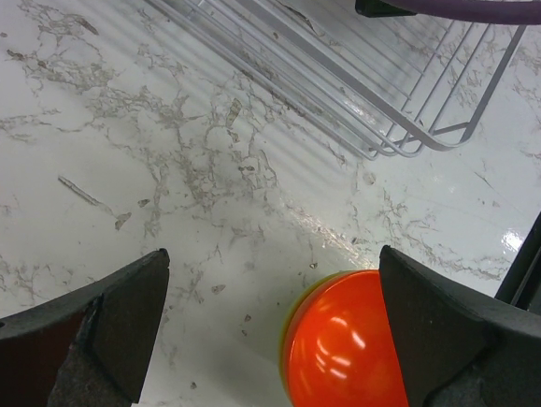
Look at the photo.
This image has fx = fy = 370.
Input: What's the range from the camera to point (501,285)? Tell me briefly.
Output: I'd say 0.35 m.
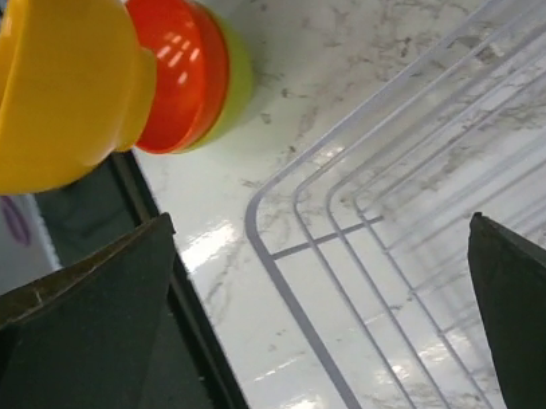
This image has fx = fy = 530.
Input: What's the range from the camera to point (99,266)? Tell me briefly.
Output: I'd say 0.11 m.
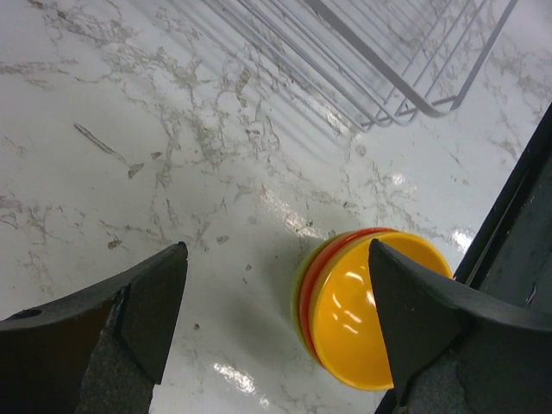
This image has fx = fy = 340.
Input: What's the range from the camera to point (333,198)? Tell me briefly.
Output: I'd say 0.33 m.
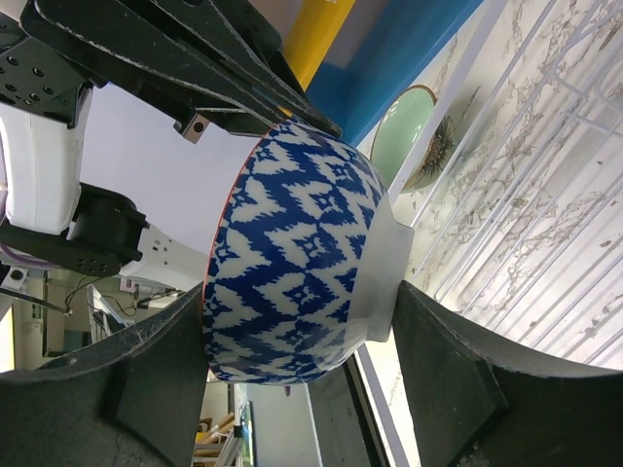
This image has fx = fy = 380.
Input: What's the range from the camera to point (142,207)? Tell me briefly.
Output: I'd say 0.86 m.
